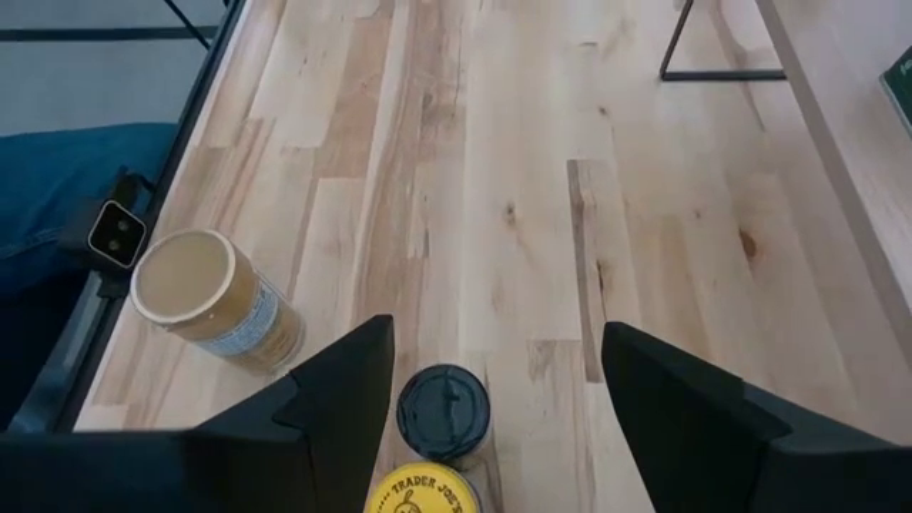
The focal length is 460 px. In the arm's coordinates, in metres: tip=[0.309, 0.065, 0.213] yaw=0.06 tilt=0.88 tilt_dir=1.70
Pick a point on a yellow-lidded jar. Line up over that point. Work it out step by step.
Yellow-lidded jar: pixel (422, 489)
Going straight down, the gripper lands at: (504, 455)
Gap right in the picture: about -0.037 m
Gap up in the picture: about -0.027 m
Picture right, in the arm's axes = (cos(yaw), sin(yaw)) = (cos(0.06), sin(0.06)) = (0.998, 0.060)
Picture up, in the arm's axes = (-sin(yaw), cos(yaw)) = (-0.060, 0.998)
Move = gap right * picture right + gap up * picture up = -0.037 * (0.998, 0.060) + (-0.027) * (-0.060, 0.998) = (-0.035, -0.029) m
Goal = tip + move = (0.309, 0.065) + (-0.035, -0.029) = (0.274, 0.036) m
Distance to move = sqrt((-0.035)^2 + (-0.029)^2) = 0.045 m
Lined up already (within 0.02 m)? 0.045 >= 0.02, so no
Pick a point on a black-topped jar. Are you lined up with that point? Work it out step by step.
Black-topped jar: pixel (445, 403)
Going straight down, the gripper lands at: (504, 455)
Gap right in the picture: about -0.027 m
Gap up in the picture: about 0.010 m
Picture right, in the arm's axes = (cos(yaw), sin(yaw)) = (cos(0.06), sin(0.06)) = (0.998, 0.060)
Picture up, in the arm's axes = (-sin(yaw), cos(yaw)) = (-0.060, 0.998)
Move = gap right * picture right + gap up * picture up = -0.027 * (0.998, 0.060) + 0.010 * (-0.060, 0.998) = (-0.028, 0.008) m
Goal = tip + move = (0.309, 0.065) + (-0.028, 0.008) = (0.281, 0.073) m
Distance to move = sqrt((-0.028)^2 + 0.008^2) = 0.029 m
Lined up (within 0.02 m)? 0.029 >= 0.02, so no
